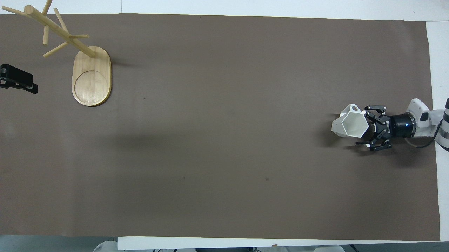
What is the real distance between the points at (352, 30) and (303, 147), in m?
0.471
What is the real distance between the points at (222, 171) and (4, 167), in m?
0.756
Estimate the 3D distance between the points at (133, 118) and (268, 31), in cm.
58.5
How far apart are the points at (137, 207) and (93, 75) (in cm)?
49.2
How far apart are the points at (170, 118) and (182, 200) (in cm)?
29.1
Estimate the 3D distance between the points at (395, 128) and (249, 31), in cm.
59.2
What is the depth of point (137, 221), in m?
0.821
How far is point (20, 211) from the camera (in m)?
0.819
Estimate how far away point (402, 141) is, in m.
0.845
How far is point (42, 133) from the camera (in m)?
0.845
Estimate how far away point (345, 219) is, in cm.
82.1
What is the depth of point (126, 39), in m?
0.877
